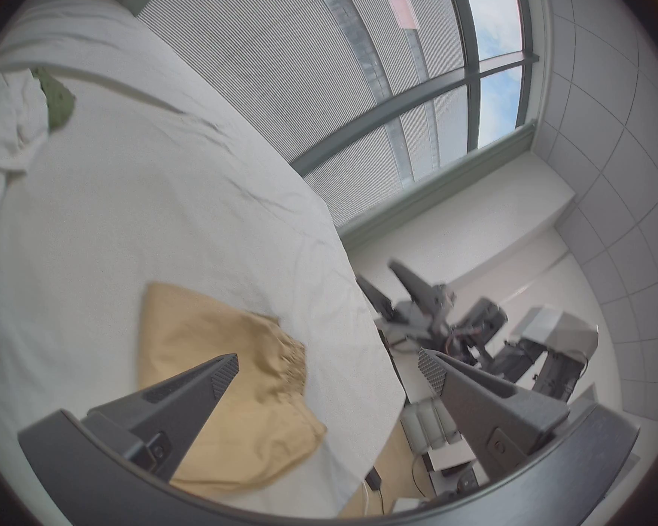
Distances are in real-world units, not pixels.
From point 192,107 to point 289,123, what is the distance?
0.785 meters

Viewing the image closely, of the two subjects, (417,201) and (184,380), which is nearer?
(184,380)

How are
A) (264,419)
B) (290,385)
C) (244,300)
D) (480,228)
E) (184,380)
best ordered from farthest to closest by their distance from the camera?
(480,228) → (244,300) → (290,385) → (264,419) → (184,380)

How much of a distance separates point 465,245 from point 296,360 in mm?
1945

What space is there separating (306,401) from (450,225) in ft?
6.513

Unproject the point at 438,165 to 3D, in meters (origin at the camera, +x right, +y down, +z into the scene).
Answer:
(1.045, -0.917, 1.571)

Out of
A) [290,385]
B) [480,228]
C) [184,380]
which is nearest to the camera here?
[184,380]

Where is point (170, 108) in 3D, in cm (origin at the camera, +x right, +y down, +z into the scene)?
(-39.3, -38.3, 30.8)

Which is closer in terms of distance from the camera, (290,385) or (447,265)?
(290,385)

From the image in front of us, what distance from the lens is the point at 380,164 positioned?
55.23 inches

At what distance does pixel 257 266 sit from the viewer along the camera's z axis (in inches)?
15.53

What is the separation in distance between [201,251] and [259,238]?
7.00 inches

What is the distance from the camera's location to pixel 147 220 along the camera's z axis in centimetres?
20.4

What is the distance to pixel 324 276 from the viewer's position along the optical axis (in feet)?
2.322

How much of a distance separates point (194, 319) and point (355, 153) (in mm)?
1417

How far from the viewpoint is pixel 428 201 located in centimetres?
174.3

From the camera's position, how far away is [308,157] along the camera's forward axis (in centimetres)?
122.8

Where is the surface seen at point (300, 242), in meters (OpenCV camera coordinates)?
(-0.100, -0.073, 0.669)

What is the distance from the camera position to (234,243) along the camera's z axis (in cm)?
36.1

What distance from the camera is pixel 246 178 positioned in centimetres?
52.8

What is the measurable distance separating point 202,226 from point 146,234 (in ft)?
0.354

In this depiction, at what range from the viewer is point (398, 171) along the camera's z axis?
4.942 feet

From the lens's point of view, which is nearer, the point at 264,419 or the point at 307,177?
the point at 264,419
